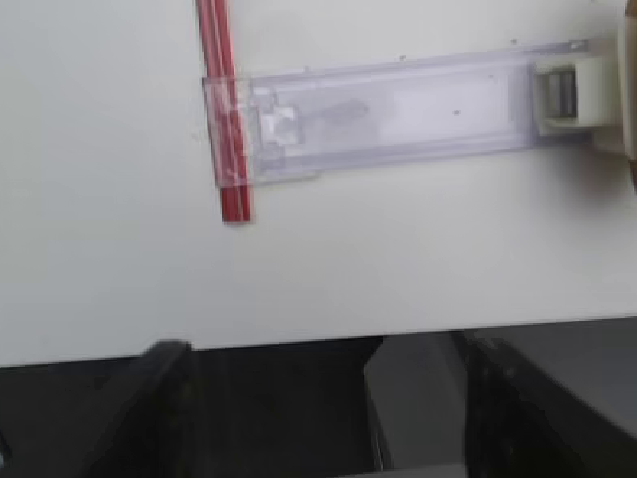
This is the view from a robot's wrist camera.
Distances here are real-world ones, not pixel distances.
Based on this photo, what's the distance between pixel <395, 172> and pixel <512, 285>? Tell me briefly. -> It comes to 60 millimeters.
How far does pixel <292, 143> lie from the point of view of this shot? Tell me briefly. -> Roughly 252 millimeters from the viewpoint.
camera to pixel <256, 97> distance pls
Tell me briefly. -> It's 250 millimeters away.
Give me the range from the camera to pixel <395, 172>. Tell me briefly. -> Its depth is about 253 millimeters.
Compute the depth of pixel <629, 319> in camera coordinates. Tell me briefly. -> Estimated at 261 millimeters.
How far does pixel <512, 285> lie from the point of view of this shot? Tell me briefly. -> The depth is 259 millimeters.
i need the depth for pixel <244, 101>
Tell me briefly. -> 250 millimeters, roughly.
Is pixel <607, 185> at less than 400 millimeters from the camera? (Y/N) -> Y
